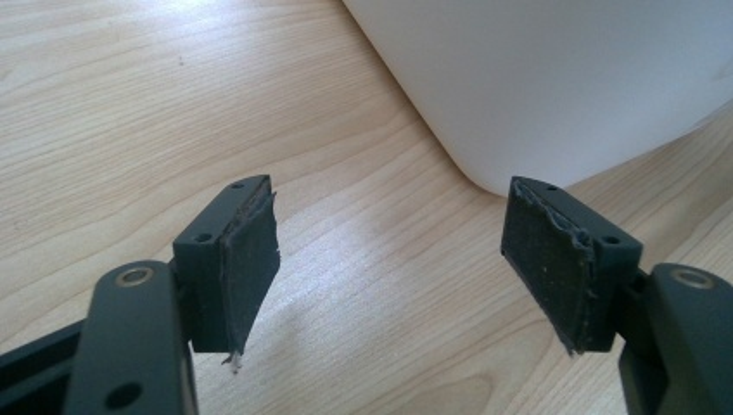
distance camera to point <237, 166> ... 17.4 centimeters
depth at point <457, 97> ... 16.4 centimeters
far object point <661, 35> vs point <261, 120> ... point <261, 120>
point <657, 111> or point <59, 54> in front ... point <657, 111>
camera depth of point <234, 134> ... 18.2 centimeters
